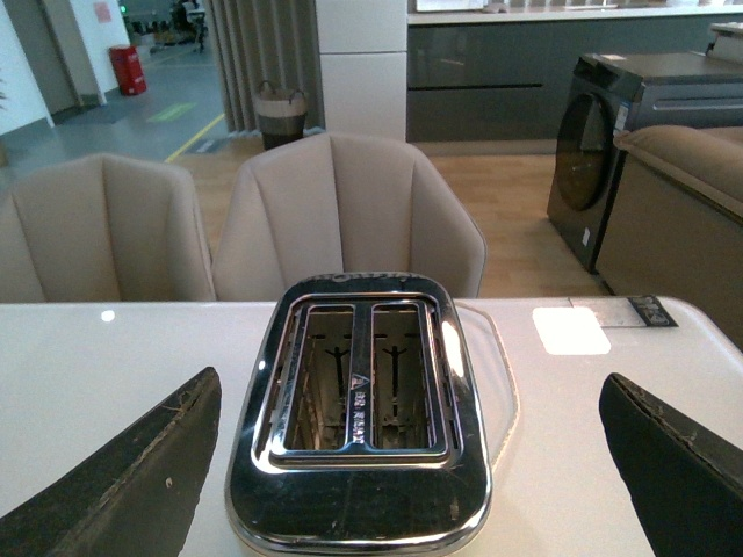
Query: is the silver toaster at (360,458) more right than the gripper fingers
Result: no
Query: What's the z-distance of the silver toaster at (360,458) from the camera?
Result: Roughly 25.9 cm.
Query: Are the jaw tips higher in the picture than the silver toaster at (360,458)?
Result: Yes.
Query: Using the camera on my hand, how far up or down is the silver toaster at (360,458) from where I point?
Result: Estimate: 14.5 cm down.
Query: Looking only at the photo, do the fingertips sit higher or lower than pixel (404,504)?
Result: The fingertips are higher in the photo.
